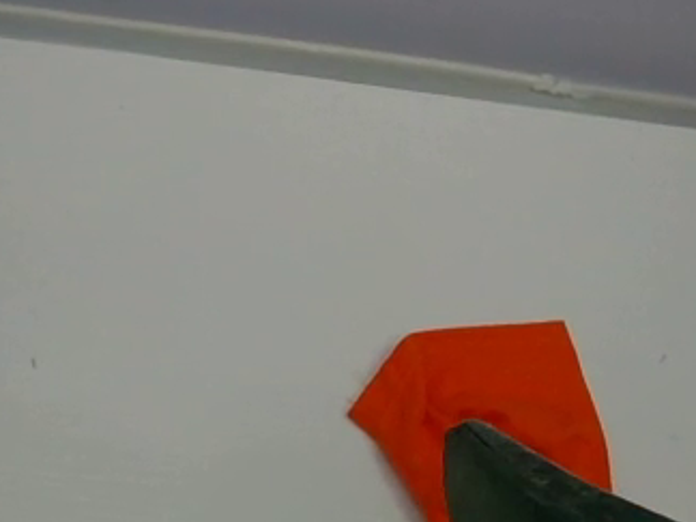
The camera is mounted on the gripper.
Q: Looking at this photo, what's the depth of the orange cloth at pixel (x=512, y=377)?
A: ~47.4 cm
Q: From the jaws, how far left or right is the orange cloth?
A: right 15.8 cm
